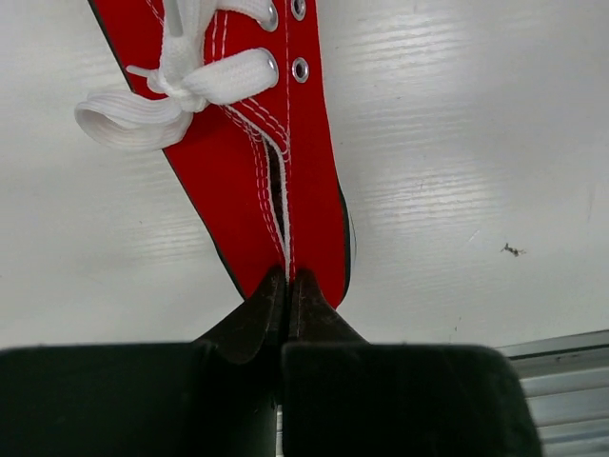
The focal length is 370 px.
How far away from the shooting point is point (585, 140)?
0.211 meters

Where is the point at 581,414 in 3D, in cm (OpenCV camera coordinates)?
(20.6, 13.5, 27.6)

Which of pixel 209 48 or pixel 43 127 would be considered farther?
pixel 43 127

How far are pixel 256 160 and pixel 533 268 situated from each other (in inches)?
7.70

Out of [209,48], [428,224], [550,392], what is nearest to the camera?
[209,48]

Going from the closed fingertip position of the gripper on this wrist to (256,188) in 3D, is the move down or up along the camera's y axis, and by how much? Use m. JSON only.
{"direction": "up", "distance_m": 0.034}

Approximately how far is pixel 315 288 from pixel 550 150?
18.0cm

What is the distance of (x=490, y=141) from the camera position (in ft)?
0.685

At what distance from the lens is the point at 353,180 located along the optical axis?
21.2 centimetres

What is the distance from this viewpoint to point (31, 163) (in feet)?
0.654

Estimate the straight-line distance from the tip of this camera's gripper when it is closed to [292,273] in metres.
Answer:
0.018

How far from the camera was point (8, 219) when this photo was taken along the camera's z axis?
208 mm

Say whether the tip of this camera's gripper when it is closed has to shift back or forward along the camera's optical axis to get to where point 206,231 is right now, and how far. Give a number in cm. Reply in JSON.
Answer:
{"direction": "forward", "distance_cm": 6.8}

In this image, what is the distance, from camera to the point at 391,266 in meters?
0.230

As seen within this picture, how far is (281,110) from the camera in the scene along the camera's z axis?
0.412 ft

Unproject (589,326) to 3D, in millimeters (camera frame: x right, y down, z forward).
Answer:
(193, 63, 252)

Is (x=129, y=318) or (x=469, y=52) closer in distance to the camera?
(x=469, y=52)

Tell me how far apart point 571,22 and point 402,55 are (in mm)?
89

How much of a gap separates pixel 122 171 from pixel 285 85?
124 millimetres

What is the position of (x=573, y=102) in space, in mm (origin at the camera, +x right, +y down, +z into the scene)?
(148, -73, 204)

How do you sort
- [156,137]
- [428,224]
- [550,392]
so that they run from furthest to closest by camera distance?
[550,392], [428,224], [156,137]

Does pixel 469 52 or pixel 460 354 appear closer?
pixel 460 354

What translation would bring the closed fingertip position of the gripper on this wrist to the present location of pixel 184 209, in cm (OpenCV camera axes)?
(-6.4, -3.0, 6.3)

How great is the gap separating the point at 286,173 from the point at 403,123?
0.330 ft

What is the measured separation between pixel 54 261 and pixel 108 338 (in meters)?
0.058

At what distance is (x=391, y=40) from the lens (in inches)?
7.48

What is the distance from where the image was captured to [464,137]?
0.681 feet
